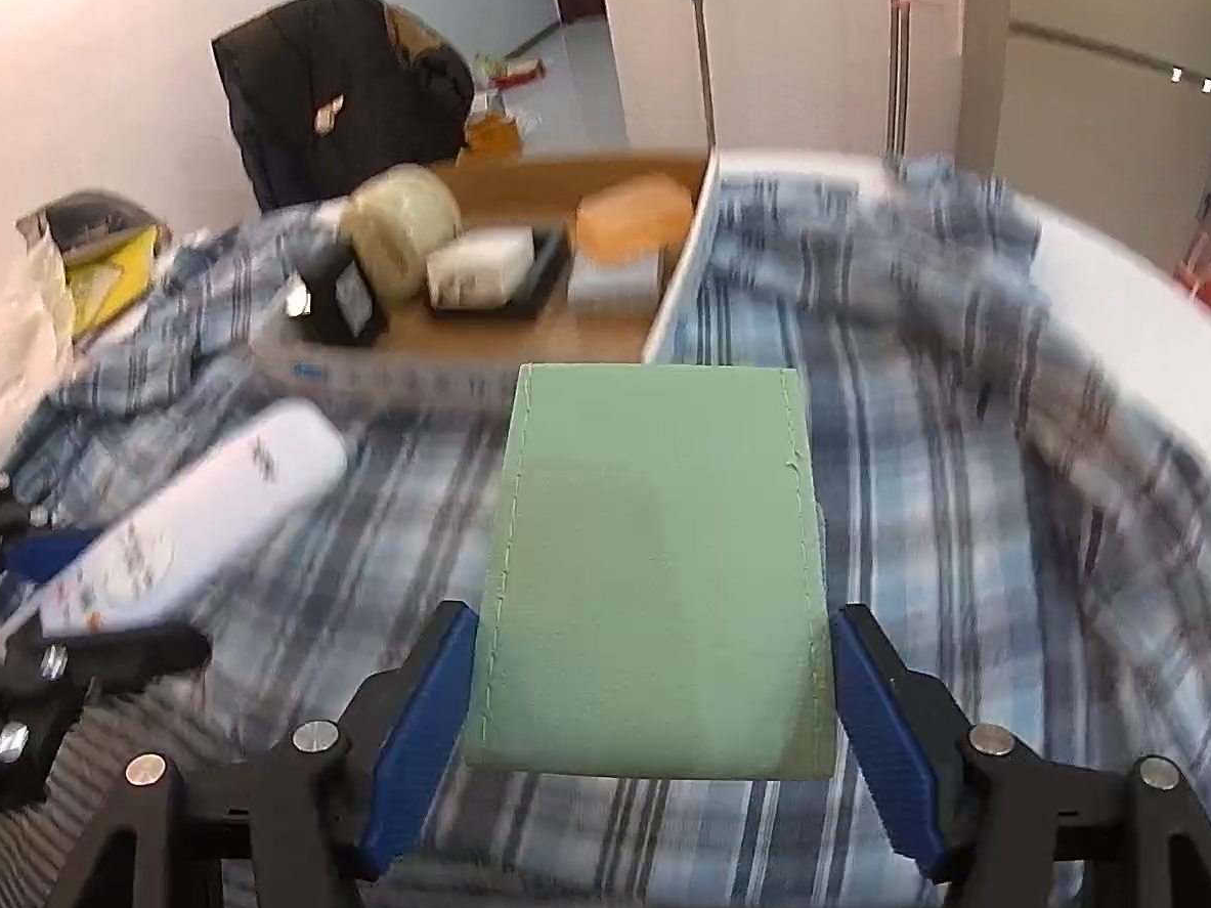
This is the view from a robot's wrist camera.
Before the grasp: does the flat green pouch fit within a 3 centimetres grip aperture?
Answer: no
